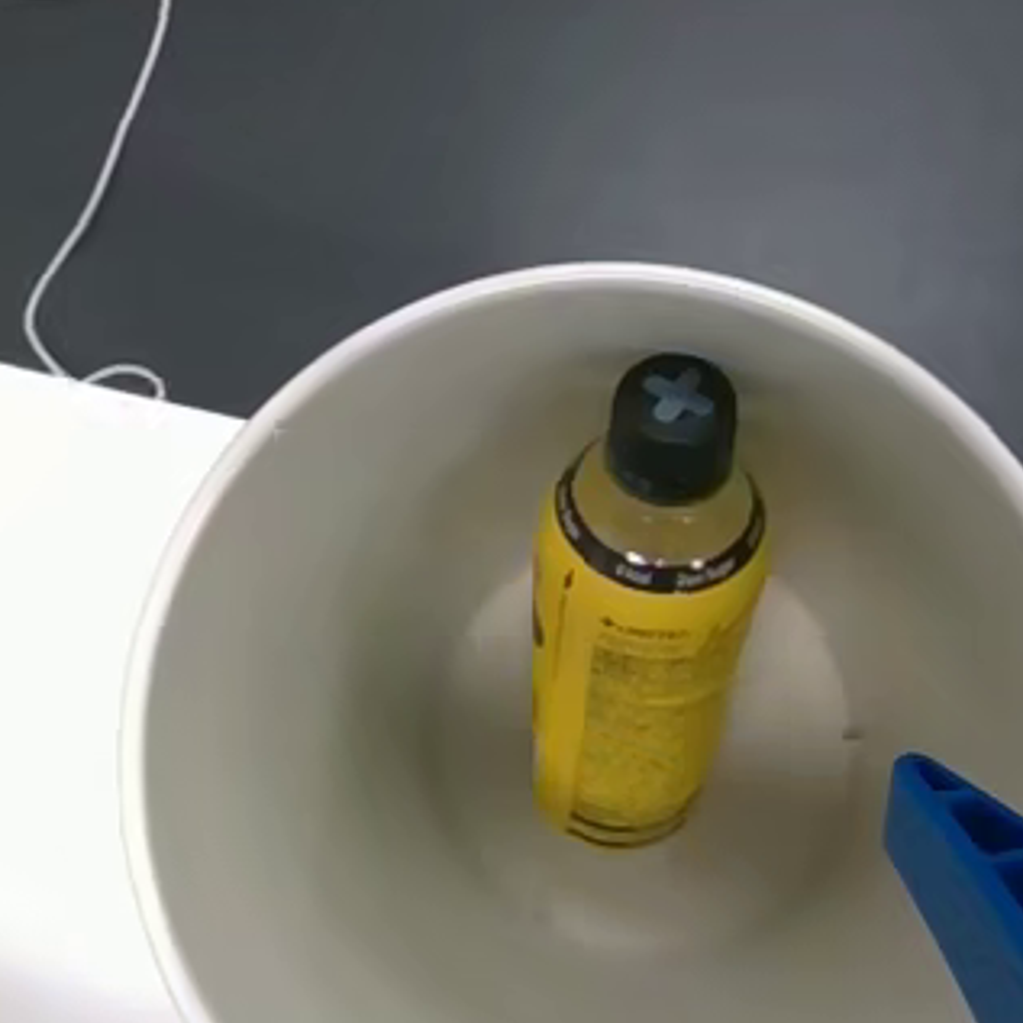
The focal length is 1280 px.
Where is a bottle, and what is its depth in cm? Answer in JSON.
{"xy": [653, 569], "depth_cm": 31.7}
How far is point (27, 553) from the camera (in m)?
0.551
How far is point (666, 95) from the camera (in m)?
1.313
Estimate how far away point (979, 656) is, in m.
0.300
